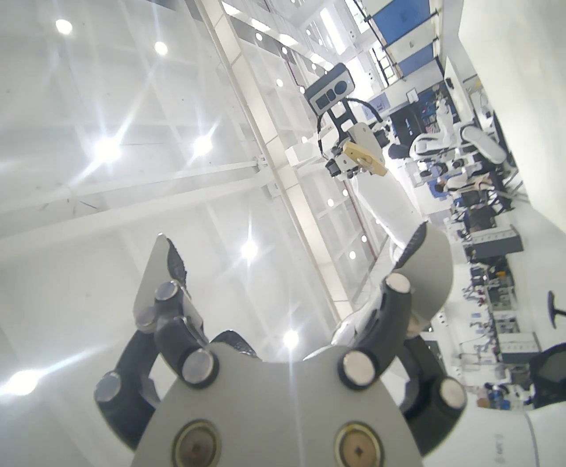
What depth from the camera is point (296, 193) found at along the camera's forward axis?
483.8cm

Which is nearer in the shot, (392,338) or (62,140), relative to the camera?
(392,338)

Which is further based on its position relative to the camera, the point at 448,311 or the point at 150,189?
the point at 448,311

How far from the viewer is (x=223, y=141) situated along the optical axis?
4487 mm

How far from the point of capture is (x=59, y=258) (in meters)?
2.911

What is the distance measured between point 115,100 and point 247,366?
4.857 m

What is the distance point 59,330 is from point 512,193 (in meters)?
6.576

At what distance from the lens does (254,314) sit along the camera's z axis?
162.33 inches

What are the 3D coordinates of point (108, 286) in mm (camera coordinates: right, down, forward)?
(-2783, 987, 3225)

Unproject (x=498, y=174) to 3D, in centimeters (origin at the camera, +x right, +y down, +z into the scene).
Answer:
(288.8, -67.8, 268.0)

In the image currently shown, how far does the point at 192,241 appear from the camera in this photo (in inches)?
150.84

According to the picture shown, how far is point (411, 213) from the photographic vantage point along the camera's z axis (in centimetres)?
44.7

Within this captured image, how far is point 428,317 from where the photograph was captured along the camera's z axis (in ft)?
0.248

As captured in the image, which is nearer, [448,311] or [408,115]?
[408,115]

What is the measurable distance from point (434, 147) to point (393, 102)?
4.185 m

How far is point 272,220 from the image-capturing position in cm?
479.3

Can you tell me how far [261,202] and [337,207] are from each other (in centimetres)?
226.5

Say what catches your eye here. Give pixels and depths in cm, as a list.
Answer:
- padlock (365, 157): 23.7 cm
